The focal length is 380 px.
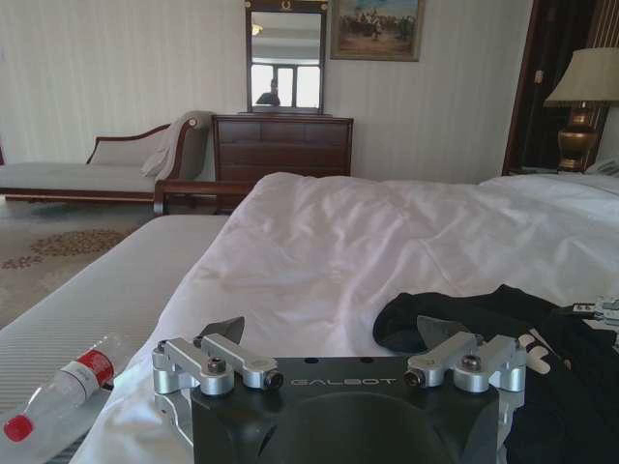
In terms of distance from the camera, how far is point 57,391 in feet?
1.875

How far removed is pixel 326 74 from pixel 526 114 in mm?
1842

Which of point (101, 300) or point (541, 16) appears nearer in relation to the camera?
point (101, 300)

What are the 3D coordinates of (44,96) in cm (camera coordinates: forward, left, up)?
(343.0, 241.8, 128.0)

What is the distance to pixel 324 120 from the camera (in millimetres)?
3093

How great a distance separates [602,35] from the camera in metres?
2.475

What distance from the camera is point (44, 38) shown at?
129.42 inches

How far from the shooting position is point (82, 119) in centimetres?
349.7

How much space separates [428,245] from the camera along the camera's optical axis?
0.850 metres

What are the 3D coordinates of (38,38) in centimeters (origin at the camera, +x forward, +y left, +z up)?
(328.9, 236.6, 172.9)

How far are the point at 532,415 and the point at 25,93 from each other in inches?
173.08

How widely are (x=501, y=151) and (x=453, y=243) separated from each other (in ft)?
10.749

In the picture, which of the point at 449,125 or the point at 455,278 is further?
the point at 449,125

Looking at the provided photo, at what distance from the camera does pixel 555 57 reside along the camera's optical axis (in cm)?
320.8

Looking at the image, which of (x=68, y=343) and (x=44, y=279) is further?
(x=44, y=279)

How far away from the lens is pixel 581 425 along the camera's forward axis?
33.4 centimetres

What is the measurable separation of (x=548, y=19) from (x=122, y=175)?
3.751 meters
